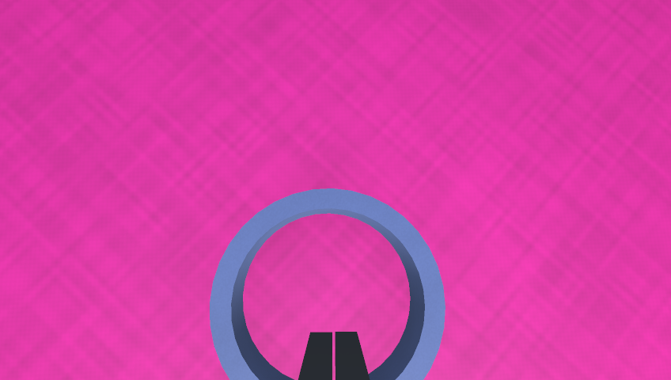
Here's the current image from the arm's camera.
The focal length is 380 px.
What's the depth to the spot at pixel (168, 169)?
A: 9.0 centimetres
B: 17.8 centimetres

B

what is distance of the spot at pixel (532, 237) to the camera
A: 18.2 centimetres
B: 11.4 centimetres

A

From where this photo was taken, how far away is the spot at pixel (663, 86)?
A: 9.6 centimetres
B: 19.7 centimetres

B

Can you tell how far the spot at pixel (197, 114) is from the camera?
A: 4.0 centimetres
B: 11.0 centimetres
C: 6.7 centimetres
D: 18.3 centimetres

D

